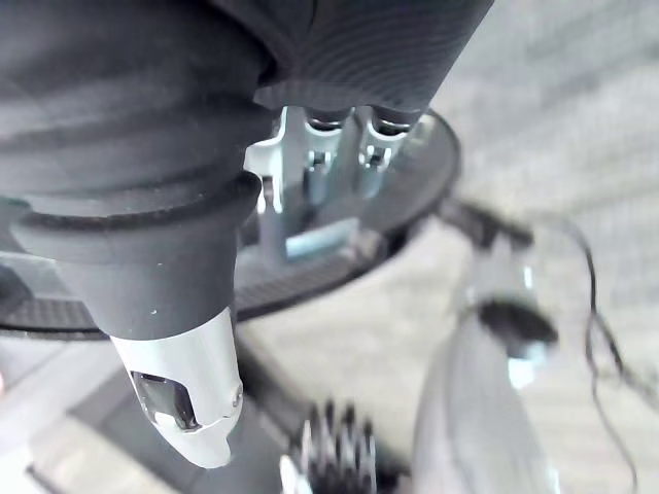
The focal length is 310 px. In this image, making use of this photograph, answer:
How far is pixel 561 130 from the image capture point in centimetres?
47.5

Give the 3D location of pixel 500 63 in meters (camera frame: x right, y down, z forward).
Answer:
(0.278, -0.301, 0.474)

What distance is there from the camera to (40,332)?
1.110 feet

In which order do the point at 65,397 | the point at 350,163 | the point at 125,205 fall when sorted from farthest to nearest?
1. the point at 65,397
2. the point at 350,163
3. the point at 125,205

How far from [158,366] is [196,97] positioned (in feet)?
0.230

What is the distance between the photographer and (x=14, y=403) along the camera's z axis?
1078 millimetres

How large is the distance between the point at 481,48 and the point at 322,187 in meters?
0.505

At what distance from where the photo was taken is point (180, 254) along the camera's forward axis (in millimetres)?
61

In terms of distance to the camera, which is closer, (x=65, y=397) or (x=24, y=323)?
(x=24, y=323)

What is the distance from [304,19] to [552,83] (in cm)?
56.3

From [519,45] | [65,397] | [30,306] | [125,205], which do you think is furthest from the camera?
[65,397]

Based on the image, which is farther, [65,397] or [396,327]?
[65,397]

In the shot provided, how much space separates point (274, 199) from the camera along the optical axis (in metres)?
0.151

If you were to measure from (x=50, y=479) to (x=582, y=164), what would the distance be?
1.758 meters

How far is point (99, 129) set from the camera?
0.126ft

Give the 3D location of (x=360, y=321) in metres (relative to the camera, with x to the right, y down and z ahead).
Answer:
(0.119, 0.187, 0.920)

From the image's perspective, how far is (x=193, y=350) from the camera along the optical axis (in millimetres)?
82

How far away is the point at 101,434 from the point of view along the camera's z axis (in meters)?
1.211

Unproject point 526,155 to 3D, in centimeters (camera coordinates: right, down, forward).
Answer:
(34.2, -17.1, 51.3)

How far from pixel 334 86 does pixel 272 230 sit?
120 mm

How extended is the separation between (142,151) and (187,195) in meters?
0.011

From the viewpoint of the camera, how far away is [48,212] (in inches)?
1.95

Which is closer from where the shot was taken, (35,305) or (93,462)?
(35,305)
